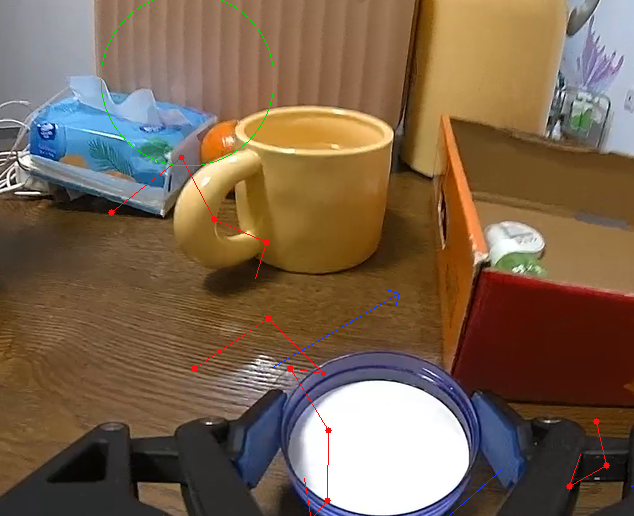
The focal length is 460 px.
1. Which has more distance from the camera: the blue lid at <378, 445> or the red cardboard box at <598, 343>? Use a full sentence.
Of the red cardboard box at <598, 343> and the blue lid at <378, 445>, the one sitting further away is the red cardboard box.
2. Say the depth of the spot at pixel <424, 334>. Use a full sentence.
The spot at pixel <424, 334> is at a depth of 23.0 cm.
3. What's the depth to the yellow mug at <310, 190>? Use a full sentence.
Measured from the camera, the yellow mug at <310, 190> is 24.2 cm away.
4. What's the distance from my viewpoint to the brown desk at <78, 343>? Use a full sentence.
Looking through the camera, the brown desk at <78, 343> is about 21.6 cm away.
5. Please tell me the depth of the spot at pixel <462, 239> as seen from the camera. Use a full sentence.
From the lens, the spot at pixel <462, 239> is about 19.1 cm away.
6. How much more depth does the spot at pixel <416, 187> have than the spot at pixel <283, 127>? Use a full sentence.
Measured from the camera, the spot at pixel <416, 187> sits behind the spot at pixel <283, 127> by 8.2 cm.
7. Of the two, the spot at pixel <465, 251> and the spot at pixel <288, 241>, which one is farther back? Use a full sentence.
As for the spot at pixel <465, 251> and the spot at pixel <288, 241>, the farther away is the spot at pixel <288, 241>.
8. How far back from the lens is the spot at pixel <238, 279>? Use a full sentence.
The range from the camera to the spot at pixel <238, 279> is 26.6 cm.
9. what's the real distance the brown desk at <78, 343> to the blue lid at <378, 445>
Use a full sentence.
As the crow flies, the brown desk at <78, 343> to the blue lid at <378, 445> is 16.7 cm.
